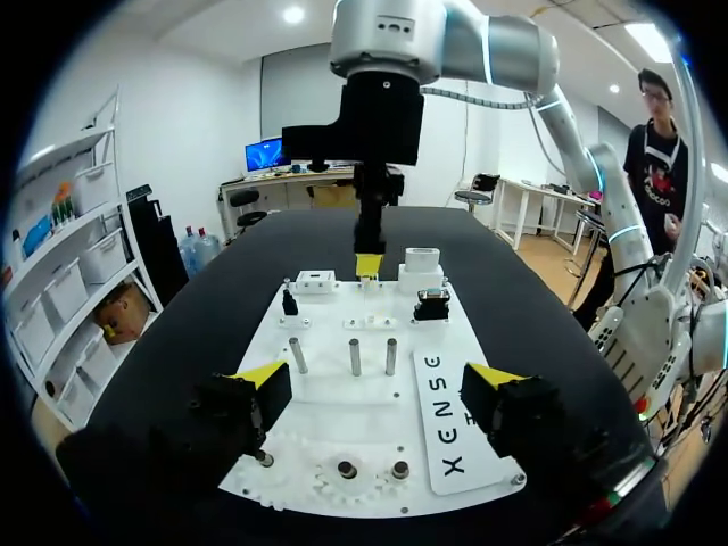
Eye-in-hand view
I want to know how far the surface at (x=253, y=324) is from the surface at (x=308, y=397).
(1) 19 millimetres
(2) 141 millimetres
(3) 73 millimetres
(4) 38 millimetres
(2)
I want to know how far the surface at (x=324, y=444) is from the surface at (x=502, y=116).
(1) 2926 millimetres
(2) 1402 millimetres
(1)
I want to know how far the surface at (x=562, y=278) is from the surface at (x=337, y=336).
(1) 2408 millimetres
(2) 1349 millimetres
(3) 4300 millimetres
(1)
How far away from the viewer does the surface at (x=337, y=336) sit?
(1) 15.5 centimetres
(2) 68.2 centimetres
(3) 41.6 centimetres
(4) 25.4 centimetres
(4)
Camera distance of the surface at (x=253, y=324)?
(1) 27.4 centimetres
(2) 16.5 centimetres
(1)
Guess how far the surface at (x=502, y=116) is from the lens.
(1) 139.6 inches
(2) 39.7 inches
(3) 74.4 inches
(3)
